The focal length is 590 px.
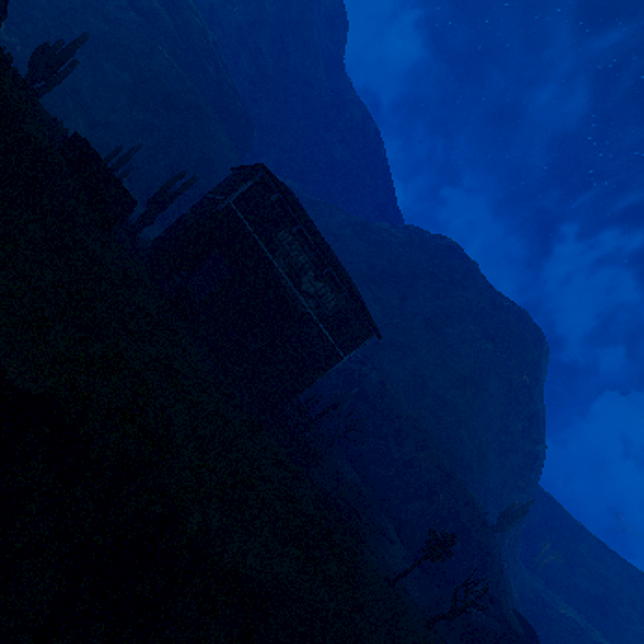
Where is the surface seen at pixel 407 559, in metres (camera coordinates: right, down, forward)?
(5.42, 15.18, 36.93)

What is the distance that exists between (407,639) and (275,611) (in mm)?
7462

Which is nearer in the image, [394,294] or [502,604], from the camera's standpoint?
[502,604]

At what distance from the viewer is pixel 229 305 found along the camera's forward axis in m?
37.2

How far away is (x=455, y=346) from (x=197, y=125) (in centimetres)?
3350

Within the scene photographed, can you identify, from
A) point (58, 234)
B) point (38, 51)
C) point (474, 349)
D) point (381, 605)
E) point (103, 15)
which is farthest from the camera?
point (474, 349)

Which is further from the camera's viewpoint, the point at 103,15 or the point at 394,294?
the point at 394,294

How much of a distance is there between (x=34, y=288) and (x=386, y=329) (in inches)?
1917

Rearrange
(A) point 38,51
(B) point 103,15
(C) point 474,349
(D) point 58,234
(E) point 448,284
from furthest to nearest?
1. (E) point 448,284
2. (C) point 474,349
3. (B) point 103,15
4. (A) point 38,51
5. (D) point 58,234

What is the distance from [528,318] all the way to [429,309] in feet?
62.2

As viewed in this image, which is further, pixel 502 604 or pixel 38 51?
pixel 502 604

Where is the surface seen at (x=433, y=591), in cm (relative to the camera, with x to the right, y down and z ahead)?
(701, 1702, 3646)

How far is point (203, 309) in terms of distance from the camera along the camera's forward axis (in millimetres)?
26986

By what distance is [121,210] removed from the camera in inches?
909

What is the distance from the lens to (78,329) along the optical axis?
15.4 meters

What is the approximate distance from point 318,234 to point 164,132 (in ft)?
99.8

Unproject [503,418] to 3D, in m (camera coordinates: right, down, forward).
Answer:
(19.22, 10.74, 66.05)

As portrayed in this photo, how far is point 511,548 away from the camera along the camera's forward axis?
219ft

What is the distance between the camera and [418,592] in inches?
1333

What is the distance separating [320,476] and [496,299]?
49116mm

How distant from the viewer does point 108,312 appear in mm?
18143

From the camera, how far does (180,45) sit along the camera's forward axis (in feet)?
210

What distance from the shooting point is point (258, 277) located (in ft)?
90.6
